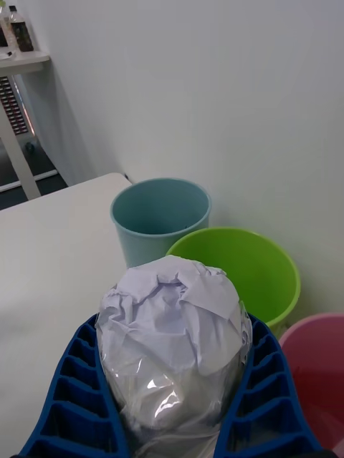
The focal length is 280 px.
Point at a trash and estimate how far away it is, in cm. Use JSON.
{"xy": [173, 336], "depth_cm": 9.1}
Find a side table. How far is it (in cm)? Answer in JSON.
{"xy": [17, 65], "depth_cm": 139.0}
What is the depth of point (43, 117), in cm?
217.5
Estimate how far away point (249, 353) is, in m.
0.104
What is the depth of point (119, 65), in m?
0.743
